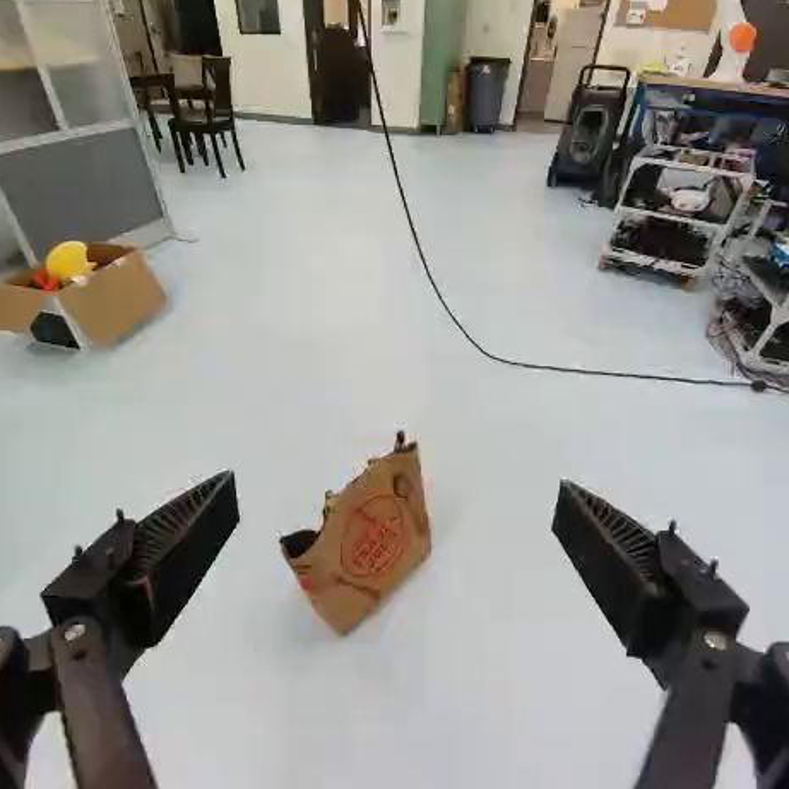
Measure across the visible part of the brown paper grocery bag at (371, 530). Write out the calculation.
Physical span: about 33.6 cm
Endpoints: (309, 593), (421, 481)
Span in the image = sqrt((421 - 309)^2 + (593 - 481)^2) = 158 px
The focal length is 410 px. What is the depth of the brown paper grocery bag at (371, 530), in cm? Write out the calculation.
Distance = focal length * physical span / span in the image = 410 * 33.6 / 158 = 87.2 cm
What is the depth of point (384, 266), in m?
2.473
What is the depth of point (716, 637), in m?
0.104
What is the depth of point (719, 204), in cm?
207.7
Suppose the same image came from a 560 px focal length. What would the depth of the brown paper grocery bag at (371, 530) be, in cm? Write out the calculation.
Distance = focal length * physical span / span in the image = 560 * 33.6 / 158 = 119.1 cm
